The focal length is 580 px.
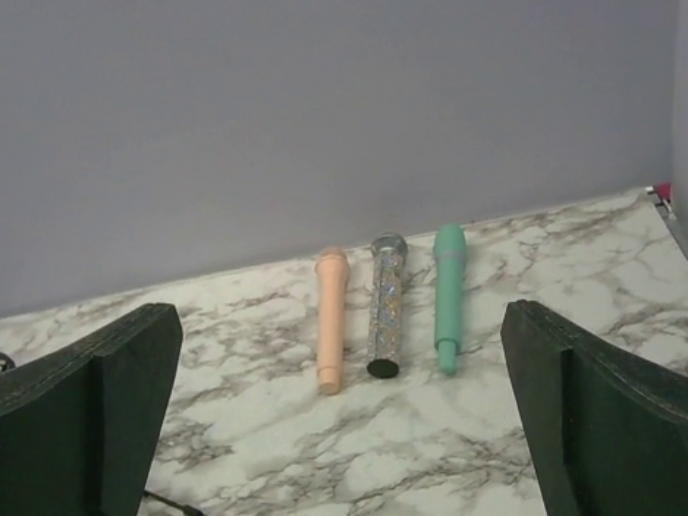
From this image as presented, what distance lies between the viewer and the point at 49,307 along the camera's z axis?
1.030 metres

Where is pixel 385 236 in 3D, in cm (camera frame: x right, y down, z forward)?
(5.9, -3.1, 82.7)

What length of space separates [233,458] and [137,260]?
42.4 cm

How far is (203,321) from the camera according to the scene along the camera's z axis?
0.866 meters

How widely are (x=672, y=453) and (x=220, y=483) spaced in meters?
0.642

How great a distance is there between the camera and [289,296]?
0.850 m

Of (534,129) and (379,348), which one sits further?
(534,129)

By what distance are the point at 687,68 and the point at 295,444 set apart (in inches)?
24.87

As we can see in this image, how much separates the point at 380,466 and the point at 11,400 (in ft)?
1.823

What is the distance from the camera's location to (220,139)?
0.798m

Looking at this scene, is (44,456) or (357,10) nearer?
(44,456)

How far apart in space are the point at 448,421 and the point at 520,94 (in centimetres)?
41.8

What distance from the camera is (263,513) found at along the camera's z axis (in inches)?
23.64

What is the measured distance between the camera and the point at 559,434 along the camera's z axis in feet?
0.355

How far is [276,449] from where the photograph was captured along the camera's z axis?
2.149 ft

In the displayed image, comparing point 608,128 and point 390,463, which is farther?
point 608,128

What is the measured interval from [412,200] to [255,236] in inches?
9.93

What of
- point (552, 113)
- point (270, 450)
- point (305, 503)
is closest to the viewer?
point (305, 503)

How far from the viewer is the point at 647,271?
2.235ft

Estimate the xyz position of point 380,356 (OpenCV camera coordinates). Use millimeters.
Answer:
(43, 114, 671)

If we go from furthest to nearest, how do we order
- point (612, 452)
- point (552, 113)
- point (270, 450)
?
1. point (552, 113)
2. point (270, 450)
3. point (612, 452)

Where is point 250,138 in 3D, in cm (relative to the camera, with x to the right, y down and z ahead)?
(-12.9, -16.5, 79.4)

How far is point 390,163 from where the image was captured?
2.643ft
